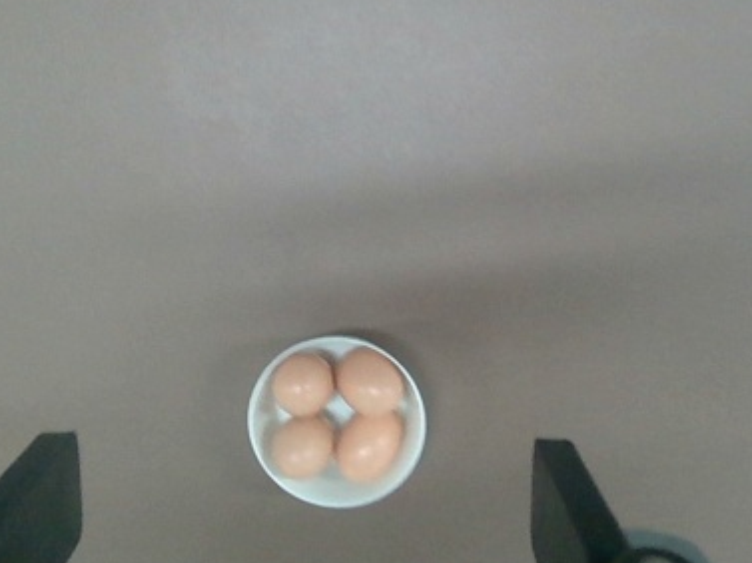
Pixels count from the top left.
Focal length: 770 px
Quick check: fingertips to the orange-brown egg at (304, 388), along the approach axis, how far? 33.5 cm.
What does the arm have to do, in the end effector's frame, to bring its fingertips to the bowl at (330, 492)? Left by 0.9 cm, then down by 19.9 cm, then forward by 34.6 cm.
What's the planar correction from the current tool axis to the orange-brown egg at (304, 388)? Left by 2.6 cm, then down by 12.0 cm.
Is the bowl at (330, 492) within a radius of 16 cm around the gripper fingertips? No.
